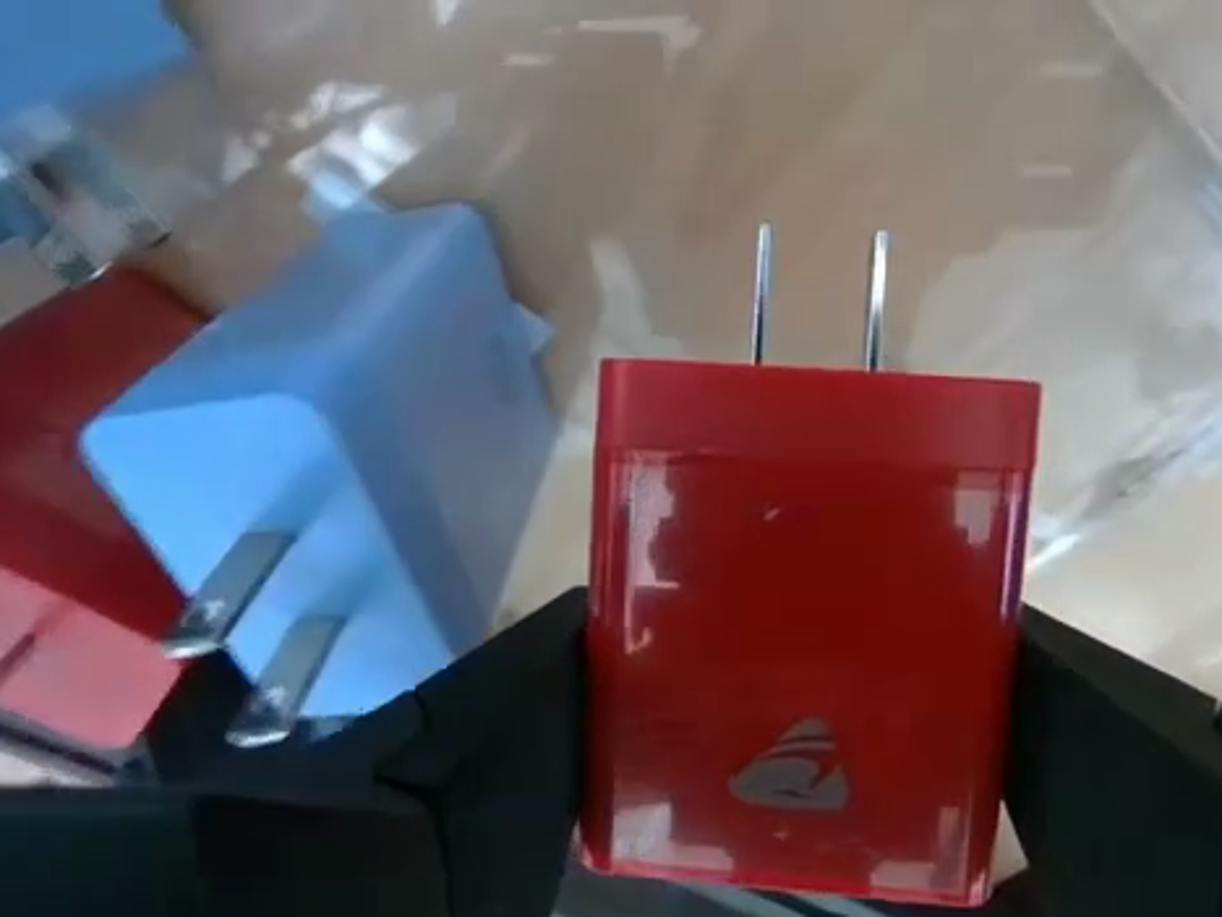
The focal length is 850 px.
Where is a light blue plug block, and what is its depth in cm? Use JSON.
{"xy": [345, 455], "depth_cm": 8.4}
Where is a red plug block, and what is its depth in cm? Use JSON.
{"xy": [802, 657], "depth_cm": 8.6}
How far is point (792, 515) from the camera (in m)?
0.085
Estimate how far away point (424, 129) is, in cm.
11.9
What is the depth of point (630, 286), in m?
0.131
